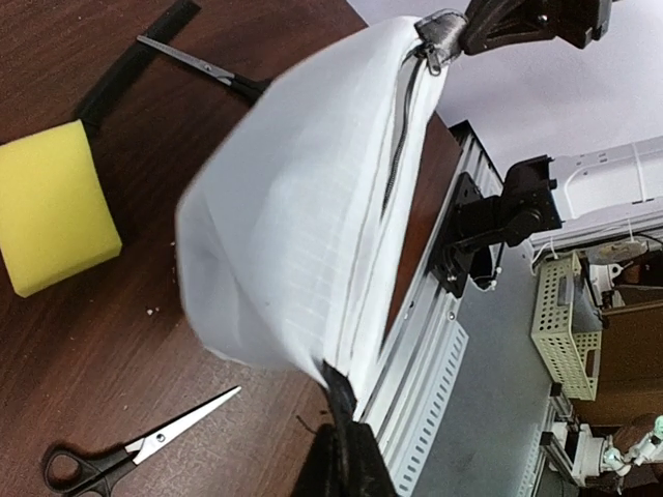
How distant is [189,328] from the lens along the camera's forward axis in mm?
216

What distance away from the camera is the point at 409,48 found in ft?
0.51

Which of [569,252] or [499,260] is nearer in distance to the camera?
[499,260]

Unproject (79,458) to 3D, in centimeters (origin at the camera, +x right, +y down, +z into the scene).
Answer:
(-15.7, 12.0, 14.5)

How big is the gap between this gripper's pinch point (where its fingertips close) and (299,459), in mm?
191

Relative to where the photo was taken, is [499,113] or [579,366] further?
[579,366]

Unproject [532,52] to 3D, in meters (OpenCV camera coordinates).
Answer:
(0.288, -0.310, 0.406)

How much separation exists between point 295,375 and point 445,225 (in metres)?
0.28

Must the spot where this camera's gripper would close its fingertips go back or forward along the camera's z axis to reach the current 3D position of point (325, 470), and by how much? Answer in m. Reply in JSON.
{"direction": "back", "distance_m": 0.026}

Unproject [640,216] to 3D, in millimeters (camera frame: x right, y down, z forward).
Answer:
(562, -79, 484)

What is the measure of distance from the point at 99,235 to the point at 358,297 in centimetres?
15.6

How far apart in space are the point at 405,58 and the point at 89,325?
23.4cm

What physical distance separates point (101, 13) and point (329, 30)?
0.895 ft

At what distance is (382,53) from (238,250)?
0.360 feet

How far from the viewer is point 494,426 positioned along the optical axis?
44.3cm

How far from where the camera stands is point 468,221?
1.388 feet

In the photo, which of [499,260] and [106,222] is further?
[499,260]

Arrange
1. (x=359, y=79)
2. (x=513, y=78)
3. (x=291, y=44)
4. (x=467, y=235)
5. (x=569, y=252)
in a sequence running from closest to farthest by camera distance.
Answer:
(x=359, y=79) → (x=291, y=44) → (x=467, y=235) → (x=513, y=78) → (x=569, y=252)

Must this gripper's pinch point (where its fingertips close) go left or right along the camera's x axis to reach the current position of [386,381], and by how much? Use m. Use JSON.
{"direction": "right", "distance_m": 0.044}

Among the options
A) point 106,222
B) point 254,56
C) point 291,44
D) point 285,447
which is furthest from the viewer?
point 291,44

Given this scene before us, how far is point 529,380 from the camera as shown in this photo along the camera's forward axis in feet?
1.80

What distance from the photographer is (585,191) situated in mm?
301

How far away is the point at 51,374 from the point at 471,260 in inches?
18.41

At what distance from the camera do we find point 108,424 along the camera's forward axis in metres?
0.17

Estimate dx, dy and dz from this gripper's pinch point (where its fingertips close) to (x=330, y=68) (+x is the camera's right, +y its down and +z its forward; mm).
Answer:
(-5, -133, 39)

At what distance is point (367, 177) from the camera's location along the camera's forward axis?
10.8cm

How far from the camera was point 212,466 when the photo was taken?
0.20m
